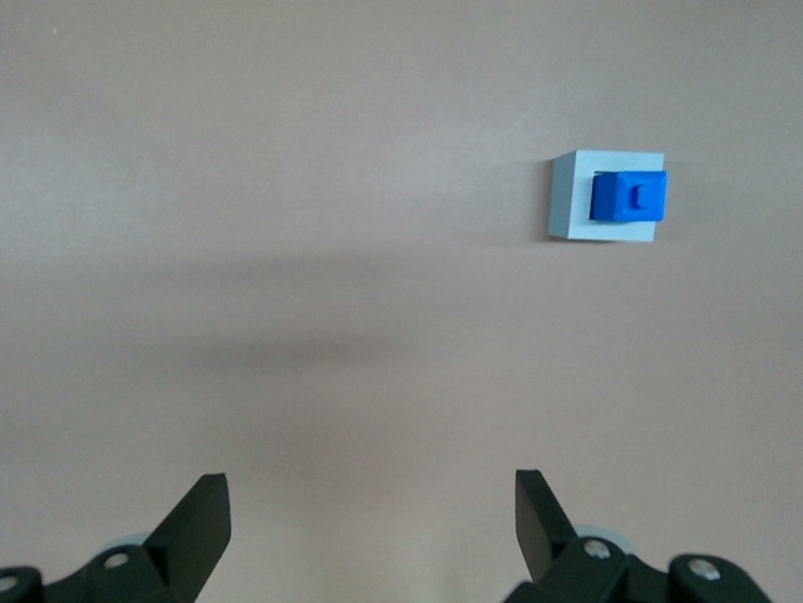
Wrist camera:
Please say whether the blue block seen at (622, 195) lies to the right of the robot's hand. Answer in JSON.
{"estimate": true}
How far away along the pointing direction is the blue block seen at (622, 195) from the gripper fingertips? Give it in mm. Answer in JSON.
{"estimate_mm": 313}
